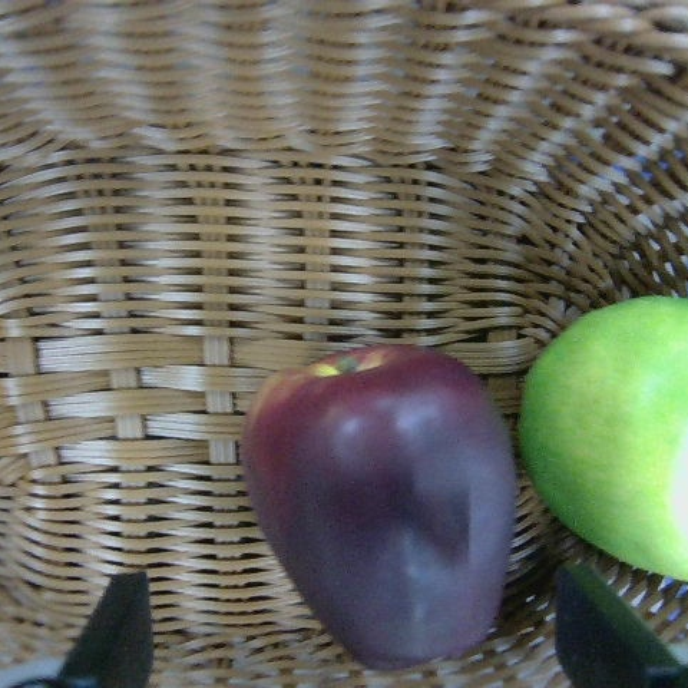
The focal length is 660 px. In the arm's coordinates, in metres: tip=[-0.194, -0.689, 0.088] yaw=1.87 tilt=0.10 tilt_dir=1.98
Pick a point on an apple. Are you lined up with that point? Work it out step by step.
Apple: at (377, 447)
Where the gripper would land: (347, 580)
Offset right in the picture ≈ 0.007 m
Offset up in the picture ≈ 0.034 m
Picture right, in the arm's axes = (cos(yaw), sin(yaw)) = (cos(1.87), sin(1.87)) = (-0.295, 0.956)
Picture up, in the arm's axes = (-sin(yaw), cos(yaw)) = (-0.956, -0.295)
Move = offset right × picture right + offset up × picture up = 0.007 × (-0.295, 0.956) + 0.034 × (-0.956, -0.295) = (-0.035, -0.003) m
New position = tip + move = (-0.194, -0.689) + (-0.035, -0.003) = (-0.229, -0.692) m
Distance to move = √((-0.035)² + (-0.003)²) = 0.035 m
Lined up (within 0.02 m)? 0.035 ≥ 0.02, so no
